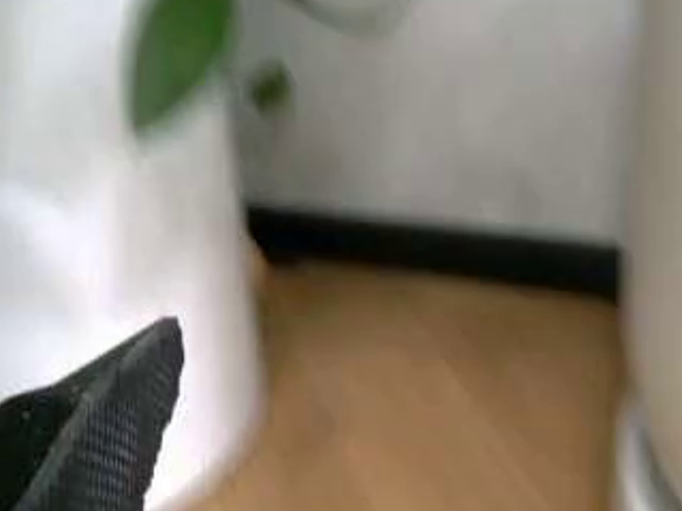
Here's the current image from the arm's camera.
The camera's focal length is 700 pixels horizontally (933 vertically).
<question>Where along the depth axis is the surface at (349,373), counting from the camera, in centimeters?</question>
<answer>Maybe 84 centimeters.</answer>
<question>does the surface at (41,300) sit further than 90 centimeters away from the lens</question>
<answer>no</answer>
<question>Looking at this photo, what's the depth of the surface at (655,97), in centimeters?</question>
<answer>Roughly 40 centimeters from the viewpoint.</answer>
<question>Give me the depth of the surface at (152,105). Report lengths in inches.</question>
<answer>Somewhere near 17 inches.</answer>
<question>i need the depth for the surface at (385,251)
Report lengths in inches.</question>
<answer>About 40 inches from the camera.</answer>
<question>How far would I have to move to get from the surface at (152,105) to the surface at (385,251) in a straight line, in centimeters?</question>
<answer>The distance is about 60 centimeters.</answer>
